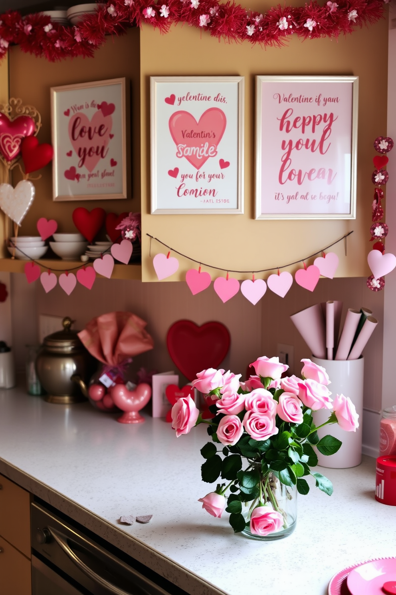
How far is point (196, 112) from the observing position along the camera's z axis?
144 centimetres

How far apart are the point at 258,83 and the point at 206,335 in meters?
0.85

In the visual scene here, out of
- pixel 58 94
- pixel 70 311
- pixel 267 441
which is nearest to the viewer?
pixel 267 441

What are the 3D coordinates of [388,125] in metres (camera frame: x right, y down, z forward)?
(0.49, -0.44, 1.44)

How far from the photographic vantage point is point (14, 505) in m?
1.52

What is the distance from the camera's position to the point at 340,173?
1.44m

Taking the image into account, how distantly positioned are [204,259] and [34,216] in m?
0.75

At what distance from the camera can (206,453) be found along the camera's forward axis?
3.61ft

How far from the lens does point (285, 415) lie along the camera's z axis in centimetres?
102

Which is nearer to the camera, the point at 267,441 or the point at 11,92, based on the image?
the point at 267,441

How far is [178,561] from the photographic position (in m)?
1.06

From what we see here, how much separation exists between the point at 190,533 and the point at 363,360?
699mm

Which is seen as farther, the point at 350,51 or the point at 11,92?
the point at 11,92

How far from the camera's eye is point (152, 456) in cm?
156

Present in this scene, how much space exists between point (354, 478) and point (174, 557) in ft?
1.90

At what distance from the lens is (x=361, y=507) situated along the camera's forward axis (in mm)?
1277

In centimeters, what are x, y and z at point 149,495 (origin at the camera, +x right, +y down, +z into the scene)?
(-11, 46, 133)

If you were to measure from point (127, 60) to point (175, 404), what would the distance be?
42.7 inches

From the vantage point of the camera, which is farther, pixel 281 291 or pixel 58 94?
pixel 58 94

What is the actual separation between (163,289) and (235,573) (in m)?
1.15

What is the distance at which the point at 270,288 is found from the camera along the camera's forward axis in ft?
4.77

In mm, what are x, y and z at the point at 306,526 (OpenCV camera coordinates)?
(227, 480, 1186)

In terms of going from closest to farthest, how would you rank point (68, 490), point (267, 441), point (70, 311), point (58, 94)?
point (267, 441) < point (68, 490) < point (58, 94) < point (70, 311)
